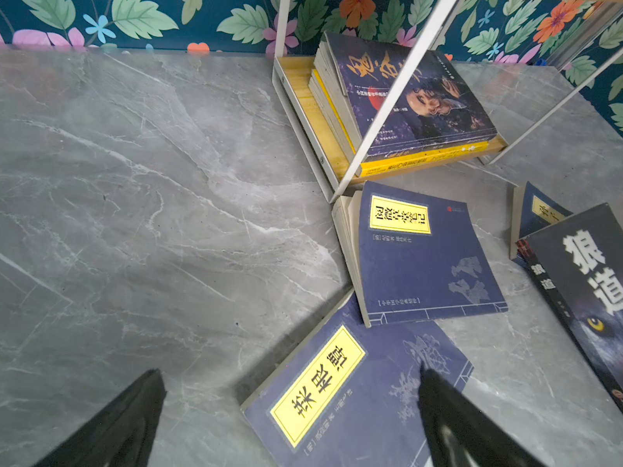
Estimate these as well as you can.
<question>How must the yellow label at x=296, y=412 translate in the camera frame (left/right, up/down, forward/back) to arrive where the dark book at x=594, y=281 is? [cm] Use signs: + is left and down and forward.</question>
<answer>(-35.8, -7.6, 11.3)</answer>
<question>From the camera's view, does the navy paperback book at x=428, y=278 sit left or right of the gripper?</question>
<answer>right</answer>
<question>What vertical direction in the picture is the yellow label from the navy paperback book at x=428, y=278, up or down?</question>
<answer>down</answer>
